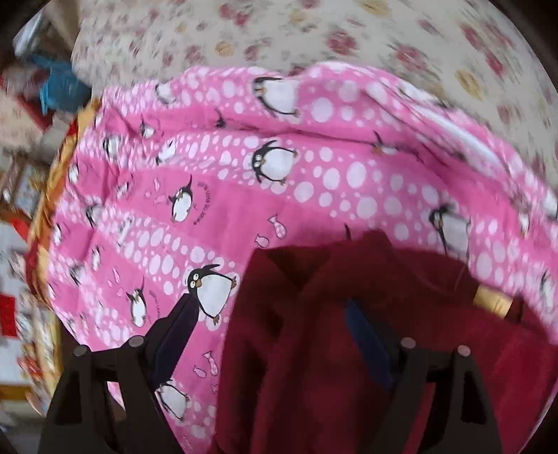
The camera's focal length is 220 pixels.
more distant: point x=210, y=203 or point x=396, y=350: Point x=210, y=203.
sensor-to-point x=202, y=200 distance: 9 inches.
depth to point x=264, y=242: 7 inches.
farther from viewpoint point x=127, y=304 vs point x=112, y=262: Point x=112, y=262.
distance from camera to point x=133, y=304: 8 inches.
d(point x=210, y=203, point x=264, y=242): 3 inches.
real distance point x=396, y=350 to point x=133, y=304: 11 inches.
